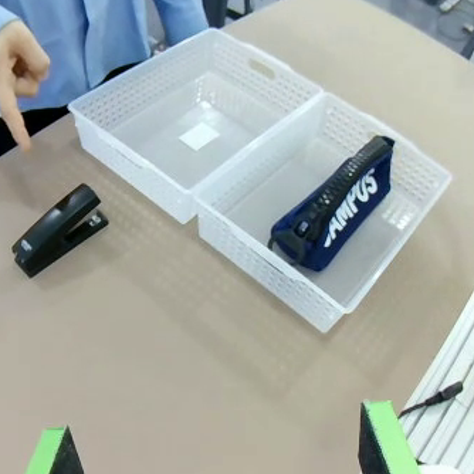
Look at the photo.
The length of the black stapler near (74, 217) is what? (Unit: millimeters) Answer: 115 millimeters
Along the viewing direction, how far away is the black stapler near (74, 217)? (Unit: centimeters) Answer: 56.5 centimeters
